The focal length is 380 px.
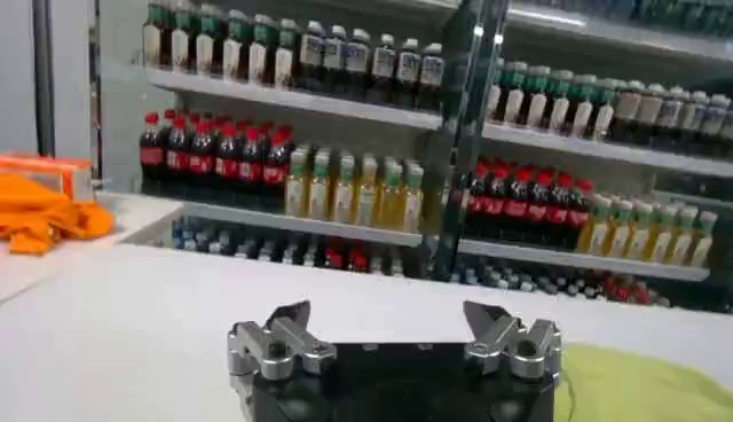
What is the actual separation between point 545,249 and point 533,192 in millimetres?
186

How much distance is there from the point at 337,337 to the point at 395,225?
0.745 metres

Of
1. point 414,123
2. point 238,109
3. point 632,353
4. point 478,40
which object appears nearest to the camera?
point 632,353

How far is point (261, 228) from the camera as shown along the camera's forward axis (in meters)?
1.367

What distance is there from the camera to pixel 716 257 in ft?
4.090

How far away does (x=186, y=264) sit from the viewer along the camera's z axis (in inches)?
22.99

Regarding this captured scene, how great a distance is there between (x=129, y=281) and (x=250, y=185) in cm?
65.3

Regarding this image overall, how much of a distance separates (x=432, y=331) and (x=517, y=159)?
1.128 m

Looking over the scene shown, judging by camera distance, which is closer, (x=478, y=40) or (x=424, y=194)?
(x=478, y=40)

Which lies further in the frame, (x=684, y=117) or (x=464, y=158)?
(x=684, y=117)

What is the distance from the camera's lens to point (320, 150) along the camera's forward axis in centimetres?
121.7

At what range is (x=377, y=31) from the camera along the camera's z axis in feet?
4.303

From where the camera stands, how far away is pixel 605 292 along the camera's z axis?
51.95 inches

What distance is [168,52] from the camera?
3.528 ft

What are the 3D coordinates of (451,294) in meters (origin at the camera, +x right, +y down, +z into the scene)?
(0.141, 0.131, 0.634)

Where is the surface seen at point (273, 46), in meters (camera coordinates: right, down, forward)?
(-0.271, -0.485, 1.080)

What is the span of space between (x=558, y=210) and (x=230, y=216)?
3.322ft

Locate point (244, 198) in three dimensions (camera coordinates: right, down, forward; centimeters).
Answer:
(-37.3, -5.1, 114.5)

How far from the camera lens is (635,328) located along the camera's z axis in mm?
617

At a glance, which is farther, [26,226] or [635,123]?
[635,123]

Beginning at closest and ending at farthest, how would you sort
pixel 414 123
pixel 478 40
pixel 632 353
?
pixel 632 353 < pixel 478 40 < pixel 414 123

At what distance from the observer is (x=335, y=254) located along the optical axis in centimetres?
122.3

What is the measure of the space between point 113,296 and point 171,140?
744 mm
